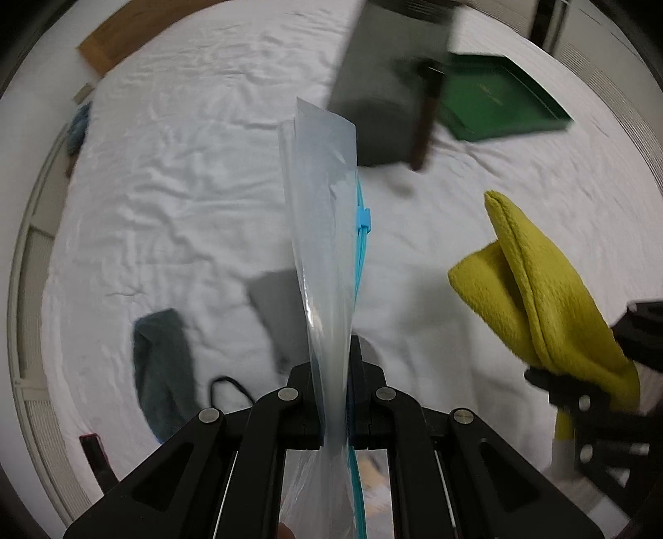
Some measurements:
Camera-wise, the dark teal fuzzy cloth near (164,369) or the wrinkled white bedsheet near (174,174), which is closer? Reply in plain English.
I'd say the dark teal fuzzy cloth.
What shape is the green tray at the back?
Roughly rectangular.
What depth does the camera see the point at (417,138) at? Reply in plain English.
19.3 centimetres from the camera.
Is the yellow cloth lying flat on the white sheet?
No, a black gripper is holding it up.
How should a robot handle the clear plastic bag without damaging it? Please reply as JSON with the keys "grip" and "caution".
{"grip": "Pinch the plastic gently but firmly between the jaws", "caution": "Avoid yanking, since the thin plastic could tear or slip"}
